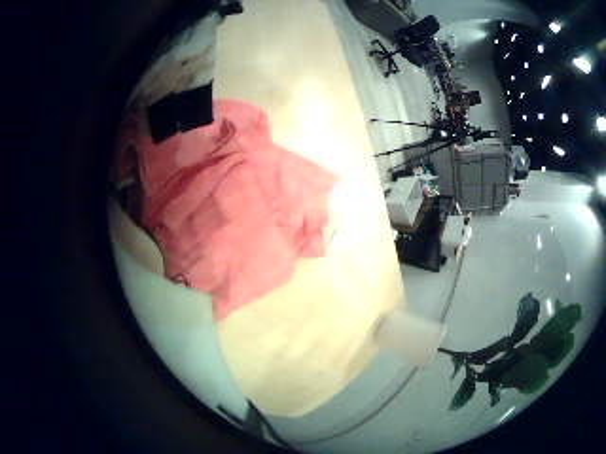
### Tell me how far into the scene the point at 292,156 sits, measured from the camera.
177 millimetres

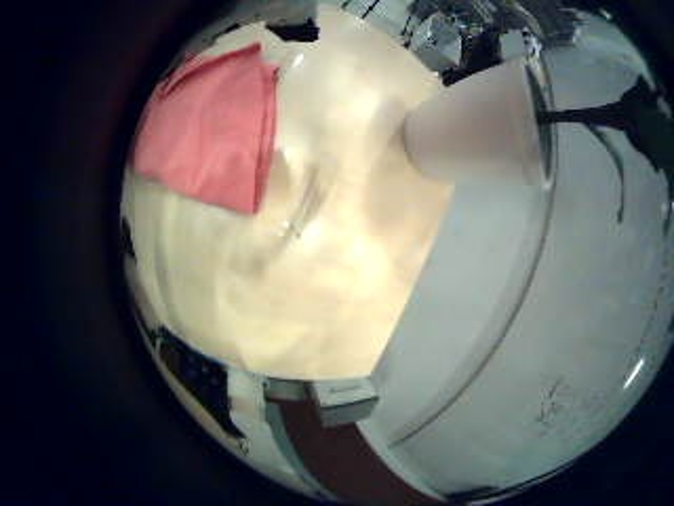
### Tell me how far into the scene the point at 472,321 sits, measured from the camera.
591 millimetres

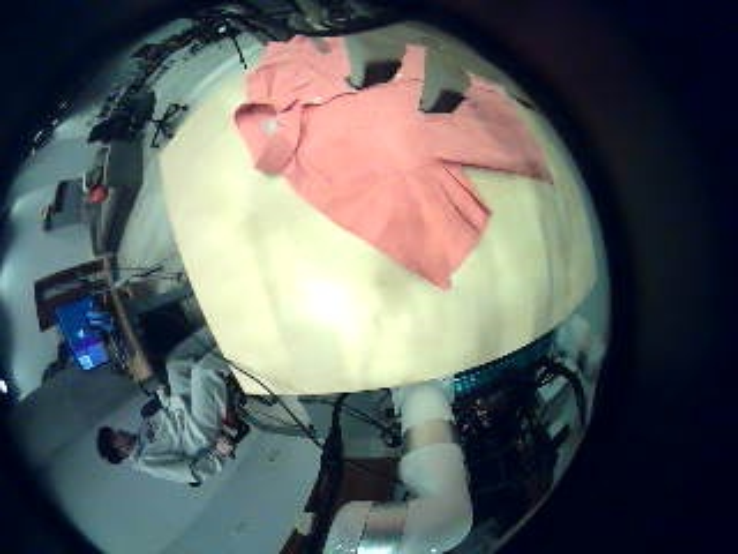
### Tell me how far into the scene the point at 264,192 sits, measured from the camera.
250 millimetres

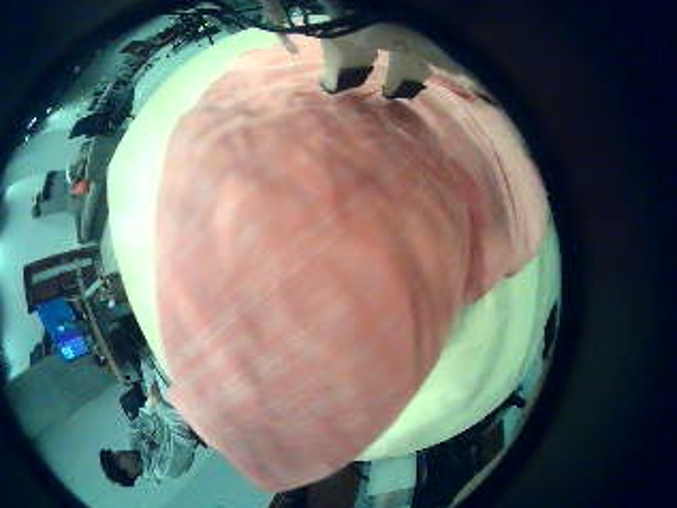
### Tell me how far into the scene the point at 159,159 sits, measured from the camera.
97 millimetres

